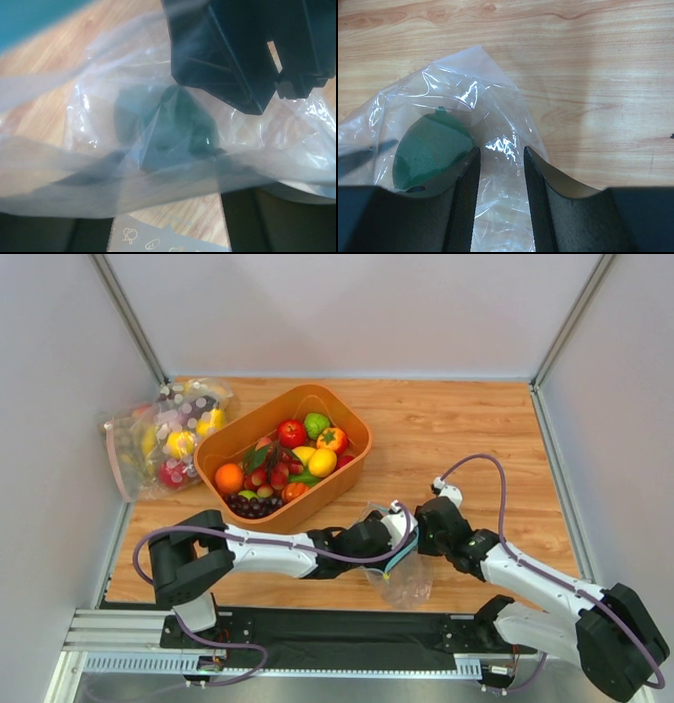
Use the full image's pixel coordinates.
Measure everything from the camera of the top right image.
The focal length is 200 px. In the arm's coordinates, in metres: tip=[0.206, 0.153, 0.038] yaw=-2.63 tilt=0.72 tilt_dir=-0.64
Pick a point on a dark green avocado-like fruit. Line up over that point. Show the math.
Dark green avocado-like fruit: at (428, 147)
Going straight down, the gripper lands at: (513, 142)
Offset right in the image ≈ -0.045 m
Offset up in the image ≈ 0.007 m (measured parallel to the ground, though from here the point appears below the landing spot)
Image right, in the arm's axes = (cos(yaw), sin(yaw)) = (cos(-2.63), sin(-2.63)) = (-0.872, -0.490)
Image up, in the arm's axes = (-sin(yaw), cos(yaw)) = (0.490, -0.872)
Move = offset right × image right + offset up × image up = -0.045 × (-0.872, -0.490) + 0.007 × (0.490, -0.872) = (0.043, 0.016) m
Goal = tip + move = (0.206, 0.153) + (0.043, 0.016) = (0.249, 0.169) m
Length of the move = √(0.043² + 0.016²) = 0.046 m
Lined up already (within 0.02 m)? 0.046 ≥ 0.02, so no
